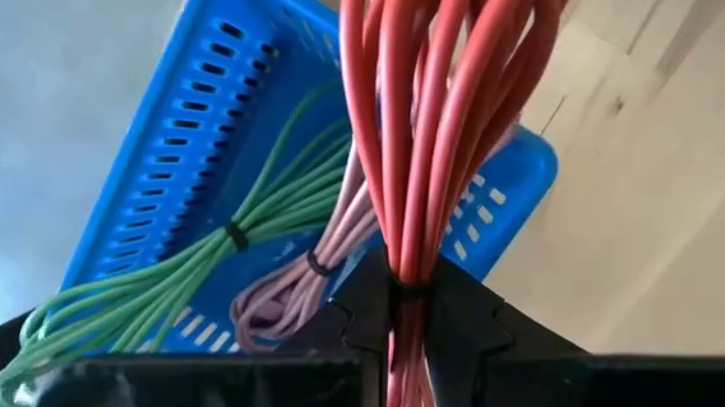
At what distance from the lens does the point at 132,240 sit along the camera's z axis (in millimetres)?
151

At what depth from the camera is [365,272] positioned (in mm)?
90

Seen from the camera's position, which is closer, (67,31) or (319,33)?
(319,33)

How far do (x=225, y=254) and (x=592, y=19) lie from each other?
0.16 m

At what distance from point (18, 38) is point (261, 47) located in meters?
0.14

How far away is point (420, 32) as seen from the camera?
7.6cm

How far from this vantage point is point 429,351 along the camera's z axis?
87mm

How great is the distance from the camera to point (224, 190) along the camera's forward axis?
6.85 inches

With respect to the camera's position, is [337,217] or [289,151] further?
[289,151]

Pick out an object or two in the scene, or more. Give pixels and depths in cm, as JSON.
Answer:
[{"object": "blue perforated basket", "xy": [202, 123], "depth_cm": 14.5}]

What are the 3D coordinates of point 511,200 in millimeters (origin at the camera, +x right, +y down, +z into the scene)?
(40, -1, 110)

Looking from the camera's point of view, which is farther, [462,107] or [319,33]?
[319,33]

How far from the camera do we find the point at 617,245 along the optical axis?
0.532 ft

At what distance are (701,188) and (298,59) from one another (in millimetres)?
161

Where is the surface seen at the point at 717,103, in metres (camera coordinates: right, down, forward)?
(0.131, -0.037, 0.147)

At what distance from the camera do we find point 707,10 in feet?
0.47

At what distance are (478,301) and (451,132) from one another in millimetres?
31

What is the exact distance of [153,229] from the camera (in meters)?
0.16
